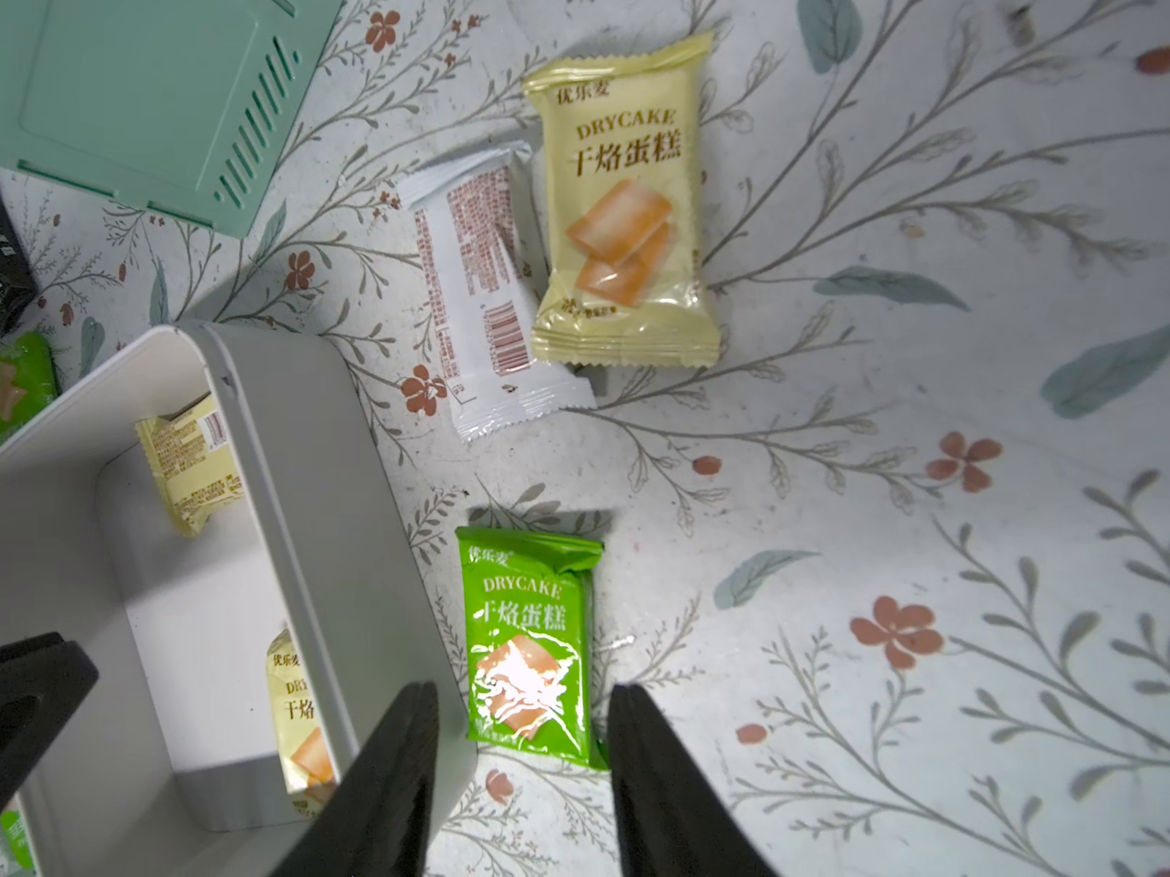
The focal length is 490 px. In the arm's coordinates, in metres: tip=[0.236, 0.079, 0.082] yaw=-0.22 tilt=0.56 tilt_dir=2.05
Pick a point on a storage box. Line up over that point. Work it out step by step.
Storage box: pixel (156, 790)
Spot straight below the gripper: (615, 580)
Error right in the picture ≈ -0.227 m
Error up in the picture ≈ -0.127 m
Picture right, in the arm's axes = (cos(yaw), sin(yaw)) = (cos(-0.22), sin(-0.22)) = (0.976, -0.218)
Picture up, in the arm's axes = (-sin(yaw), cos(yaw)) = (0.218, 0.976)
Move = error right × picture right + error up × picture up = -0.227 × (0.976, -0.218) + (-0.127) × (0.218, 0.976) = (-0.249, -0.074) m
Target = tip + move = (0.236, 0.079) + (-0.249, -0.074) = (-0.013, 0.005) m
Distance to move = √((-0.249)² + (-0.074)²) = 0.260 m
Lined up to begin with (within 0.02 m)? 0.260 ≥ 0.02, so no
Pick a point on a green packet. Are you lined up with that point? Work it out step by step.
Green packet: pixel (526, 574)
Spot straight below the gripper: (615, 580)
Error right in the picture ≈ -0.027 m
Error up in the picture ≈ 0.002 m
Picture right, in the arm's axes = (cos(yaw), sin(yaw)) = (cos(-0.22), sin(-0.22)) = (0.976, -0.218)
Picture up, in the arm's axes = (-sin(yaw), cos(yaw)) = (0.218, 0.976)
Move = error right × picture right + error up × picture up = -0.027 × (0.976, -0.218) + 0.002 × (0.218, 0.976) = (-0.026, 0.008) m
Target = tip + move = (0.236, 0.079) + (-0.026, 0.008) = (0.210, 0.087) m
Distance to move = √((-0.026)² + 0.008²) = 0.027 m
Lined up (within 0.02 m)? 0.027 ≥ 0.02, so no
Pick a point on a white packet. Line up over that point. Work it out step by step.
White packet: pixel (468, 202)
Spot straight below the gripper: (615, 580)
Error right in the picture ≈ -0.047 m
Error up in the picture ≈ 0.117 m
Picture right, in the arm's axes = (cos(yaw), sin(yaw)) = (cos(-0.22), sin(-0.22)) = (0.976, -0.218)
Picture up, in the arm's axes = (-sin(yaw), cos(yaw)) = (0.218, 0.976)
Move = error right × picture right + error up × picture up = -0.047 × (0.976, -0.218) + 0.117 × (0.218, 0.976) = (-0.020, 0.124) m
Target = tip + move = (0.236, 0.079) + (-0.020, 0.124) = (0.216, 0.203) m
Distance to move = √((-0.020)² + 0.124²) = 0.126 m
Lined up to begin with (within 0.02 m)? 0.126 ≥ 0.02, so no
